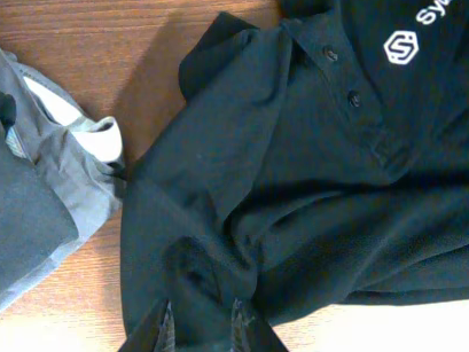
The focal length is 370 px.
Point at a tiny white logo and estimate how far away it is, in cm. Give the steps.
Pixel: (403, 45)
Edges: (384, 48), (417, 48)
Size in pixels = 417 - 384 = 33 px
Actual size: about 2.4 cm
Distance from the camera = focal length * actual size / size in pixels = 370 * 2.4 / 33 = 26.9 cm
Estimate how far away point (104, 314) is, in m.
0.295
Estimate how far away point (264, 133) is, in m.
0.266
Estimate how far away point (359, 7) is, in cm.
26.9
